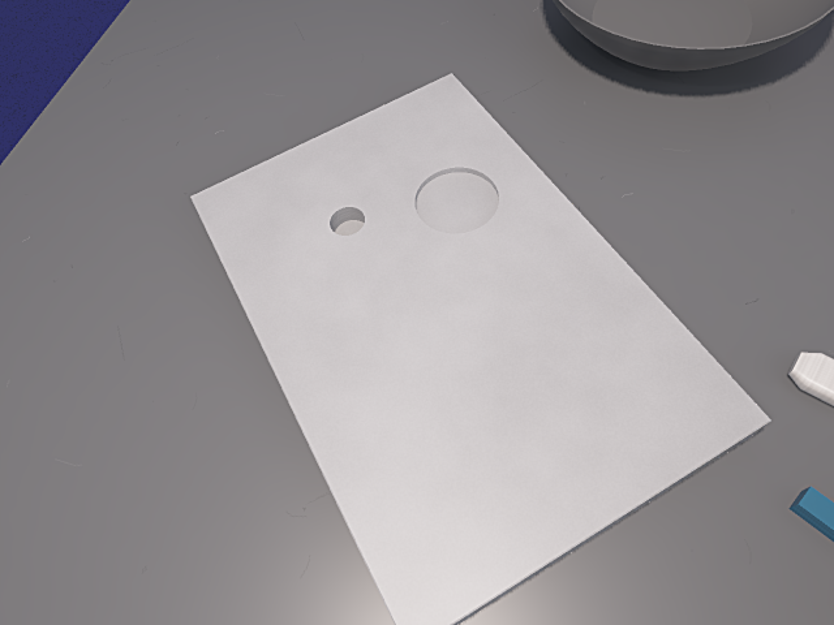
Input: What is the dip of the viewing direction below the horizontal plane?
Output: 60 degrees
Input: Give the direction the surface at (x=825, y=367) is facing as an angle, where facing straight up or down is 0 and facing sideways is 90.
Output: 0 degrees
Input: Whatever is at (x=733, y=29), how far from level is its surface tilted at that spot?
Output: 0 degrees
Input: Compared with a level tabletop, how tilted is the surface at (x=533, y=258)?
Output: 0 degrees
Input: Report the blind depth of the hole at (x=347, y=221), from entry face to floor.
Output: 1 centimetre
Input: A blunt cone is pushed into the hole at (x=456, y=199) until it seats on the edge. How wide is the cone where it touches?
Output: 4 centimetres
